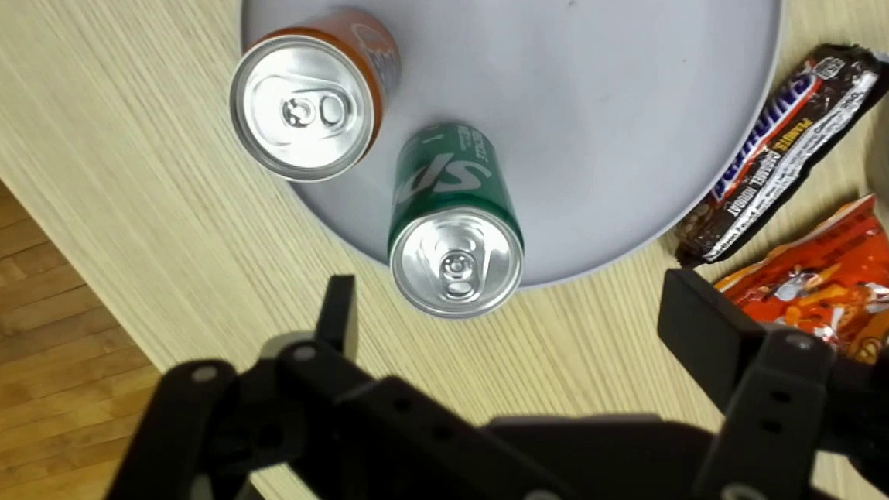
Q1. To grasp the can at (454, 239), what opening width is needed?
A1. 5 centimeters

